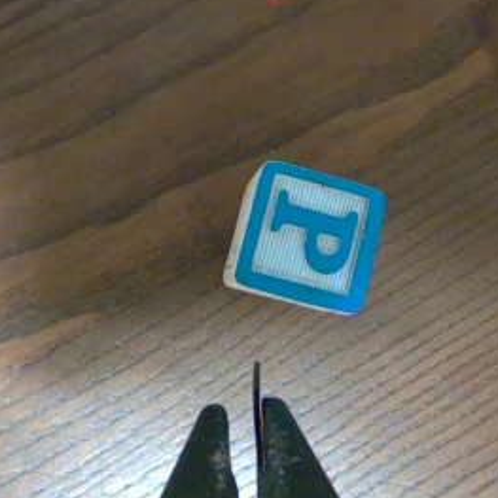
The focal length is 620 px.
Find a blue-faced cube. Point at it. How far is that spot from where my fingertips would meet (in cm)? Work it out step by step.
Where the fingertips would meet: pixel (230, 459), depth ≈ 9.5 cm
Blue-faced cube: pixel (305, 239), depth ≈ 13.8 cm
Ahead = object depth - fingertip depth = 13.8 - 9.5 = 4.3 cm
Right of the fingertips ≈ 1.7 cm
Down from the fingertips ≈ -3.4 cm
Distance = sqrt(ahead^2 + right^2 + down^2) = sqrt(4.3^2 + 1.7^2 + (-3.4)^2) = 5.7 cm
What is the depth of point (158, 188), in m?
0.167
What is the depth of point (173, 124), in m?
0.170
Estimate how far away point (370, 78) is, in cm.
17.6
